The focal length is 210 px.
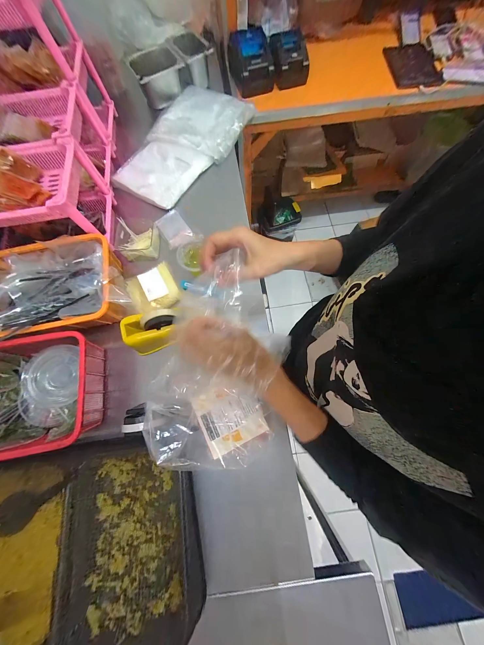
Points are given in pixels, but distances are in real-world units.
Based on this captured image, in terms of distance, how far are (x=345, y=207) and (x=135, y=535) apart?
77.49 inches

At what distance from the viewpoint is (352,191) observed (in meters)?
1.387

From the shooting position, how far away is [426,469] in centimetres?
17.0

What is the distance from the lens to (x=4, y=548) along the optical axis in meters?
0.340

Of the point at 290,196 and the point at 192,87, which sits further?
the point at 290,196

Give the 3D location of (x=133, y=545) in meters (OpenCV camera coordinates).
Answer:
(-0.208, 0.428, 0.395)

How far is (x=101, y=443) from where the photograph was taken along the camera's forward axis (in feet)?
1.506

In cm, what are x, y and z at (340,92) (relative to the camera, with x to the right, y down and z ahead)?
(49.7, -116.4, 104.0)

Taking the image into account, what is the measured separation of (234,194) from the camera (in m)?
0.794

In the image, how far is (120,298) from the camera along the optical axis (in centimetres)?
44.9

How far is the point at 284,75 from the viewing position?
770 millimetres

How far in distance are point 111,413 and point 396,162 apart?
186.3 cm

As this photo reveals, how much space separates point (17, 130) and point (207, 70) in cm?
64.2

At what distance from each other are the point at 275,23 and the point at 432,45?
24.69 inches

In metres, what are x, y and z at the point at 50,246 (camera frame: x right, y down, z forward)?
(-0.461, -0.184, 0.496)

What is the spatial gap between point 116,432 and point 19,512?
7.23 inches

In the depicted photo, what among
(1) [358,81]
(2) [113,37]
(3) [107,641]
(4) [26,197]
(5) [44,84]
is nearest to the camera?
(3) [107,641]

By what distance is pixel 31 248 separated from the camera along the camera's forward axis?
1.669 feet

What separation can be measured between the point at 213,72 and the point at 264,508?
1.365 metres

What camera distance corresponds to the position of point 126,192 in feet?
2.185

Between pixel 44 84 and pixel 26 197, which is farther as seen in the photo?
pixel 44 84

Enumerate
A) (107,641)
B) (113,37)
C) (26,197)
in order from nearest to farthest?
(107,641), (26,197), (113,37)

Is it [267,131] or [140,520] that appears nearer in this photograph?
[140,520]
